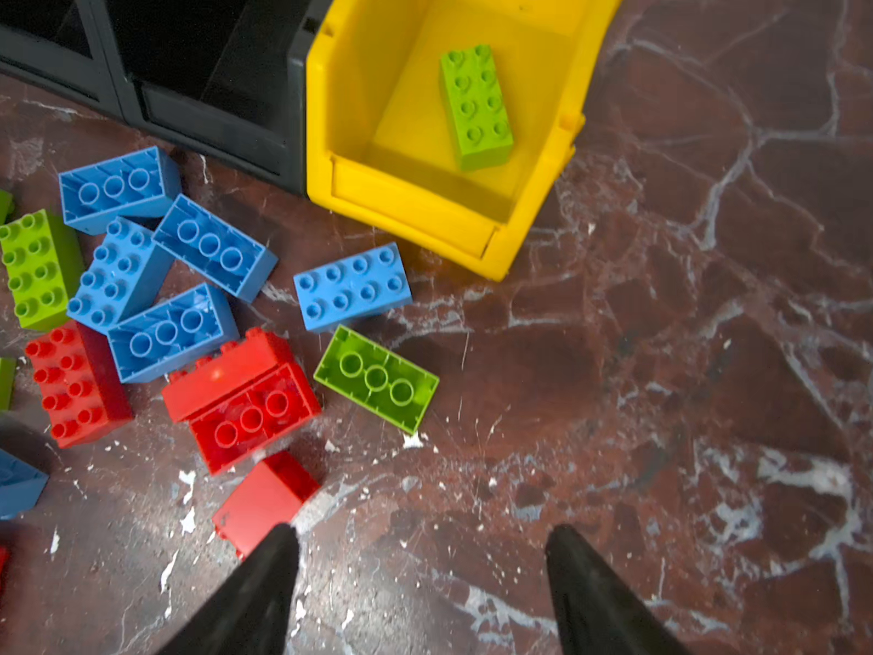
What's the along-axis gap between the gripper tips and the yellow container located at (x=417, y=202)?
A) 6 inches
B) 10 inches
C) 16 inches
A) 6 inches
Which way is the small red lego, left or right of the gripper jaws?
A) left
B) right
A) left
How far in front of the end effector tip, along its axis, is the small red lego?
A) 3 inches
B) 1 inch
A) 3 inches
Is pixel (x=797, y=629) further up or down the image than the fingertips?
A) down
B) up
A) down
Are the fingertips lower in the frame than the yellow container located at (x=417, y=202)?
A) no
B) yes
B) yes
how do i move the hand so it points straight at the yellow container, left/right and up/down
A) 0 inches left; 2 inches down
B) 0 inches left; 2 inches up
B) 0 inches left; 2 inches up
